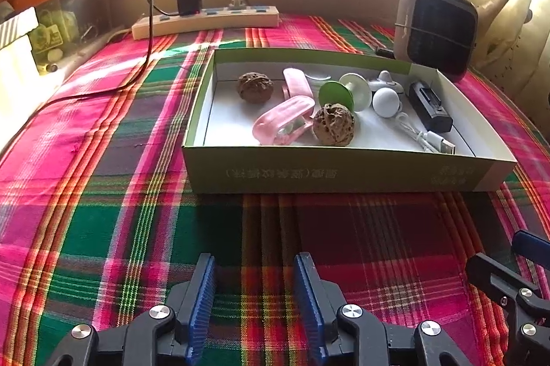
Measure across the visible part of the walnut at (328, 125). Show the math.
Real size ≈ 2.7 cm
Edges: (312, 125), (354, 125)
Apparent size = 354 − 312 = 42 px
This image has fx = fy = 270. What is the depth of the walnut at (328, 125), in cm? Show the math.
Depth = focal length × real size ÷ apparent size = 270 × 2.7 ÷ 42 = 17.4 cm
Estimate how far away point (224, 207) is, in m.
0.150
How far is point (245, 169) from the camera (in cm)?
13.6
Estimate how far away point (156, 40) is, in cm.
36.3
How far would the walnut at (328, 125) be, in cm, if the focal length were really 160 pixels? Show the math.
Depth = focal length × real size ÷ apparent size = 160 × 2.7 ÷ 42 = 10.3 cm
